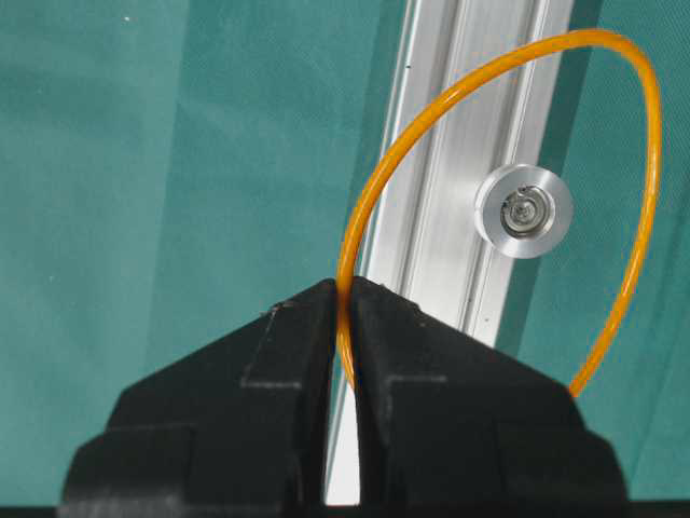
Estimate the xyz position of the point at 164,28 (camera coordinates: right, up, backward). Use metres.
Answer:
(-0.072, 0.098, -0.285)

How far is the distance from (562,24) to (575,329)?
0.140 m

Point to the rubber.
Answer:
[372, 194]

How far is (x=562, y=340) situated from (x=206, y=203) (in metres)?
0.178

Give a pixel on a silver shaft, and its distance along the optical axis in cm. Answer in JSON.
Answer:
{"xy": [523, 210], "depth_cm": 25.1}

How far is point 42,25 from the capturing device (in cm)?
28.1

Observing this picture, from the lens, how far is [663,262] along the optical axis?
1.073ft

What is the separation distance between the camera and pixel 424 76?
0.271 metres

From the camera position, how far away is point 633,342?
0.337 meters

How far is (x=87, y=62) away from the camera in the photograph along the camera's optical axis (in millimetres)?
286

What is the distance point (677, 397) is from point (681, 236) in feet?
0.269

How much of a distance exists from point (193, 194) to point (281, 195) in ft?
0.125

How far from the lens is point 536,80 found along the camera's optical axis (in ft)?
0.908

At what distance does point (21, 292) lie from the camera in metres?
0.308

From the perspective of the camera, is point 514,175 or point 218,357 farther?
point 514,175

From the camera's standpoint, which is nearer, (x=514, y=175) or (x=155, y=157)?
(x=514, y=175)

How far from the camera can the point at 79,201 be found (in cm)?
30.0

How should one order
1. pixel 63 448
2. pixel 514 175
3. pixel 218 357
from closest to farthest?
1. pixel 218 357
2. pixel 514 175
3. pixel 63 448

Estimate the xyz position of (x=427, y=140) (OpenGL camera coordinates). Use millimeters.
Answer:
(35, 51, -278)
